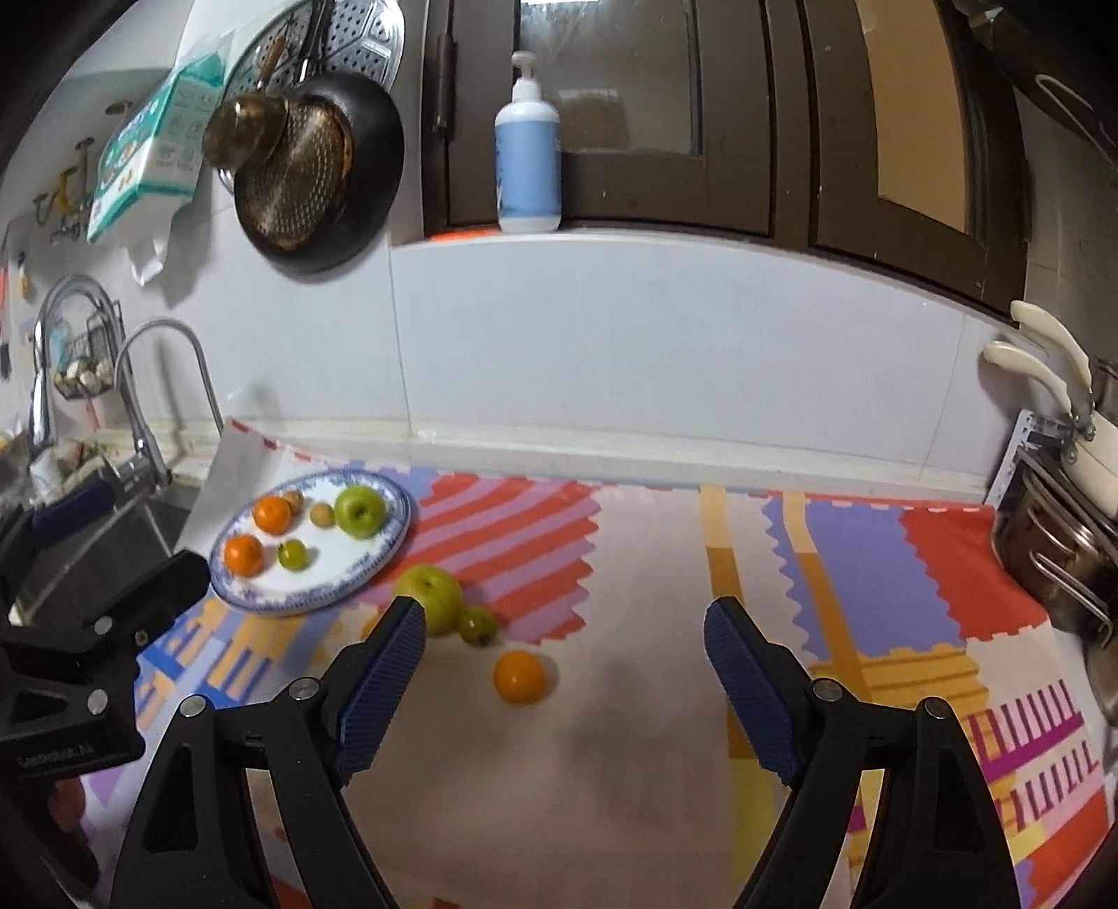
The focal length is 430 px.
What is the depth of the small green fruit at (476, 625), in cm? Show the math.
Real span ≈ 2.8 cm
Opposite edges: (462, 610), (492, 641)
Span in the image = √((492 - 462)² + (641 - 610)²) = 43 px
Depth = focal length · real span / span in the image = 430 · 2.8 / 43 = 28.0 cm
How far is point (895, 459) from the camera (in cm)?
37.7
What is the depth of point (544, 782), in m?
0.194
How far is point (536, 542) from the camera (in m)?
0.372
